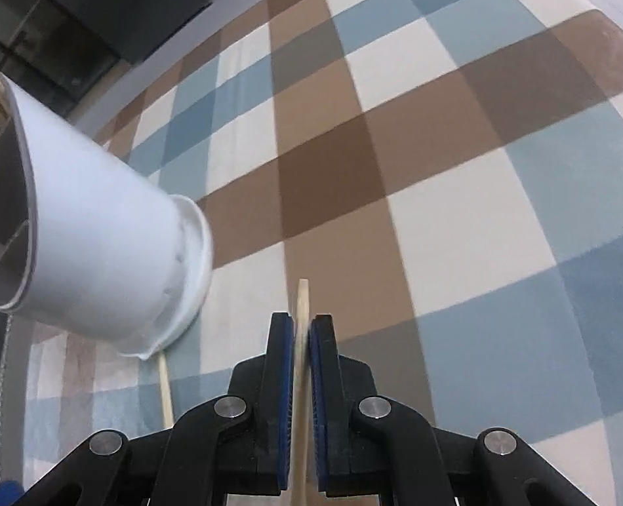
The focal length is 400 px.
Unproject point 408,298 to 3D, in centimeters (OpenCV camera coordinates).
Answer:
(4.1, 2.0, 17.0)

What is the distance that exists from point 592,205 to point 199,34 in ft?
5.181

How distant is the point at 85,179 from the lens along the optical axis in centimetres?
17.2

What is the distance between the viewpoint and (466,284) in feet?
0.518

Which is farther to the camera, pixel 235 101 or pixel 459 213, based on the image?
pixel 235 101

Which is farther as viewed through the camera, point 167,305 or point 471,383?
point 167,305

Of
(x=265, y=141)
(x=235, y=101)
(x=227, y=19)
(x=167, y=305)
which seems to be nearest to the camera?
(x=167, y=305)

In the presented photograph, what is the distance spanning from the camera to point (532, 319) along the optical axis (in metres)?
0.137

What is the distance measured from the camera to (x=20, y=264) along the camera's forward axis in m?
0.175

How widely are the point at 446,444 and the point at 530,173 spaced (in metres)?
0.132

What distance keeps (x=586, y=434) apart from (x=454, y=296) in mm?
80

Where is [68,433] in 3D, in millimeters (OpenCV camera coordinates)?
(-200, 155, 269)

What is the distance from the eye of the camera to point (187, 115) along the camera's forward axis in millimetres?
348

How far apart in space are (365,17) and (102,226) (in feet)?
0.771

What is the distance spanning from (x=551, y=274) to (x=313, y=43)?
0.245m

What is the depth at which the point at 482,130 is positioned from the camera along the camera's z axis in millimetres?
179

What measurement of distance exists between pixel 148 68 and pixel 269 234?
1.648 meters

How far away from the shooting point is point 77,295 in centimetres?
17.5

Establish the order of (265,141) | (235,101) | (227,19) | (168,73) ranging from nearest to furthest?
(265,141), (235,101), (168,73), (227,19)

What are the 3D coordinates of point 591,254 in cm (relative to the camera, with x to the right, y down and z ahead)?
(11.0, 0.3, 13.1)

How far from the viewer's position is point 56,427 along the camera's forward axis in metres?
0.280

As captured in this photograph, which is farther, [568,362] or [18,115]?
[18,115]

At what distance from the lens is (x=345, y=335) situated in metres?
0.180
